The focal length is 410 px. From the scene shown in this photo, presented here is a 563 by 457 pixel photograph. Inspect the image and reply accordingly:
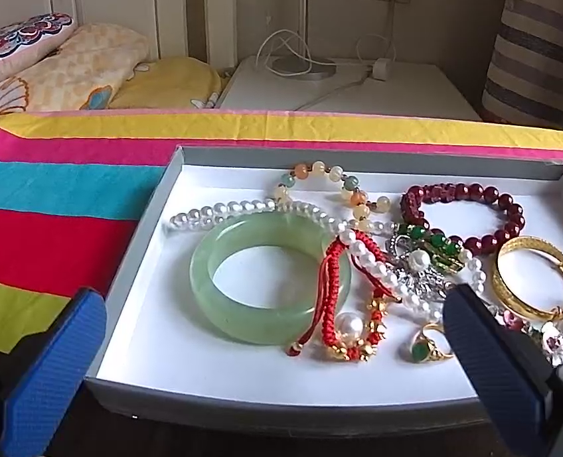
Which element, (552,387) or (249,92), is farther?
(249,92)

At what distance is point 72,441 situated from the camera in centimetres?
13.9

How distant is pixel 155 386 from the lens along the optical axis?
16.2 centimetres

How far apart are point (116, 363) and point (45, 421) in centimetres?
9.5

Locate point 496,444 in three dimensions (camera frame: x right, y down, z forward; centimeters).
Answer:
(9.0, 9.5, 14.0)

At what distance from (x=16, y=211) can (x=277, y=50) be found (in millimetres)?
796

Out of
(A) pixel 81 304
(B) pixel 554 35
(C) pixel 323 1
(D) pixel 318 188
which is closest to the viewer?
(A) pixel 81 304

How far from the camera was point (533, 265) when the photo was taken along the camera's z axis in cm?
21.6

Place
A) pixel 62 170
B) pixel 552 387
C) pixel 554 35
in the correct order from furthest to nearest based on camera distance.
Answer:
pixel 554 35
pixel 62 170
pixel 552 387

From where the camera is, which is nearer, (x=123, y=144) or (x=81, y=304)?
(x=81, y=304)

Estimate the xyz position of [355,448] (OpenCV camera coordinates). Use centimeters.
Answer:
(2.9, 8.9, 14.5)

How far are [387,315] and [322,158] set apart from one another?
0.378 feet

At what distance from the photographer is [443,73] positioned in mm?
916

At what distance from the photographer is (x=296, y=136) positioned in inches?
13.22

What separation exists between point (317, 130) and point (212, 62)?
72.0cm

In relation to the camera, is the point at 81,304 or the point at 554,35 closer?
the point at 81,304

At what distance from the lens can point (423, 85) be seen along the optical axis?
84.0 centimetres

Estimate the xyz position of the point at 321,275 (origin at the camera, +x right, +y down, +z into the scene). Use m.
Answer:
(0.018, 0.021, 0.182)

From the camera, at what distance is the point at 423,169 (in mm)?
265

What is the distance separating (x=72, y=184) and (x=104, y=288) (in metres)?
0.116

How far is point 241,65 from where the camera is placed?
950 millimetres

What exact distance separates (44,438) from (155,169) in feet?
0.817

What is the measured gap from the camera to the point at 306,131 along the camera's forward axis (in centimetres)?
34.5
